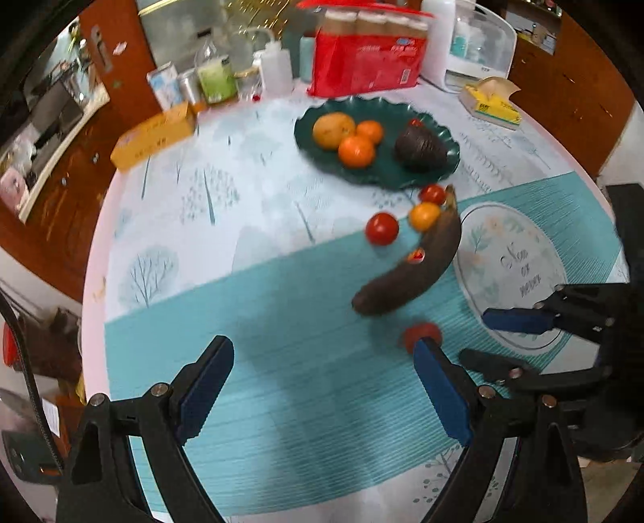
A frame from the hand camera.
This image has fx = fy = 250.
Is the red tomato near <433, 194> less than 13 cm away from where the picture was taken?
no

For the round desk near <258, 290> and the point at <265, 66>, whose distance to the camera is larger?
point at <265, 66>

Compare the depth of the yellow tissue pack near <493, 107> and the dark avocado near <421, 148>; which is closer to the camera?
dark avocado

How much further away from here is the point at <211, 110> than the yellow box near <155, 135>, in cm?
8.7

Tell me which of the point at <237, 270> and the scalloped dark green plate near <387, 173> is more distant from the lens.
scalloped dark green plate near <387, 173>

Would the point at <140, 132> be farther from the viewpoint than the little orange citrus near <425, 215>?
yes

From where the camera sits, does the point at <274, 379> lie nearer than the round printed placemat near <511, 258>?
yes

